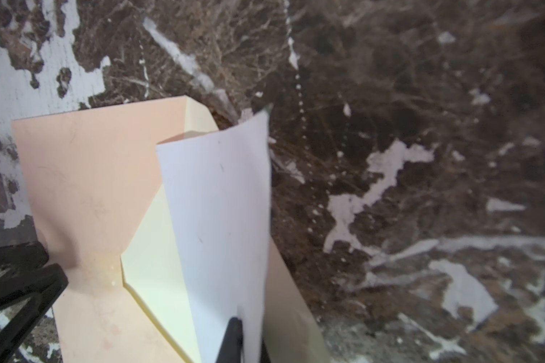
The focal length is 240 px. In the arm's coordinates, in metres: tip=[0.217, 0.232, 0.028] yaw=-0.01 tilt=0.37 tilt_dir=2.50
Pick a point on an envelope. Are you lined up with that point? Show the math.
Envelope: pixel (88, 152)
Spot straight below the gripper: (250, 278)
Gap right in the picture ~ -0.088 m
Gap up in the picture ~ 0.050 m
Picture right, in the arm's axes = (cos(yaw), sin(yaw)) = (cos(-0.01), sin(-0.01)) = (1.000, -0.010)
Picture up, in the arm's axes = (-sin(yaw), cos(yaw)) = (0.010, 1.000)
Move = gap right * picture right + gap up * picture up = -0.088 * (1.000, -0.010) + 0.050 * (0.010, 1.000) = (-0.087, 0.051) m
New position = tip + move = (0.217, 0.232) + (-0.087, 0.051) = (0.130, 0.283) m
Distance to move = sqrt((-0.087)**2 + 0.051**2) = 0.101 m
Lined up (within 0.02 m)? 0.101 >= 0.02, so no
